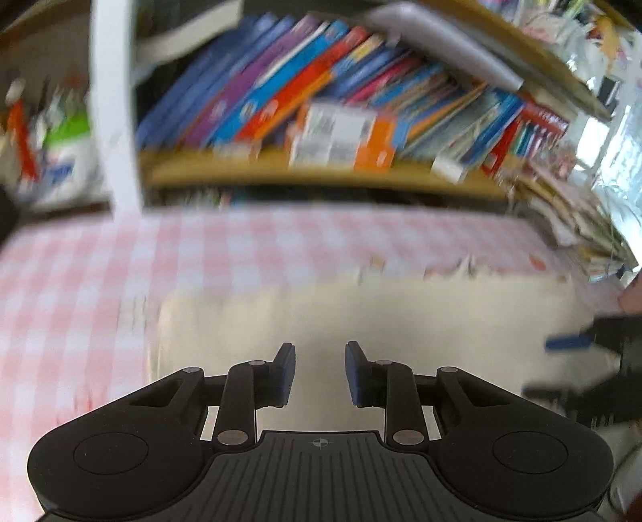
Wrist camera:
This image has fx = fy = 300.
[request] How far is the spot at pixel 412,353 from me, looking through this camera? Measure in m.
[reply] 0.233 m
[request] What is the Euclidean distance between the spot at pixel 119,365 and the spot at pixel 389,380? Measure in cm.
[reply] 18.9 cm
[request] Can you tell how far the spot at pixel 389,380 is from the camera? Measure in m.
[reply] 0.091 m
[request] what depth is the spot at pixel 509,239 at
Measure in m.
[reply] 0.423 m
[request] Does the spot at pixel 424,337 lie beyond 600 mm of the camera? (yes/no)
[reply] no
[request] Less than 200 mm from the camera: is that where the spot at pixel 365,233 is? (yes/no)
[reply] no
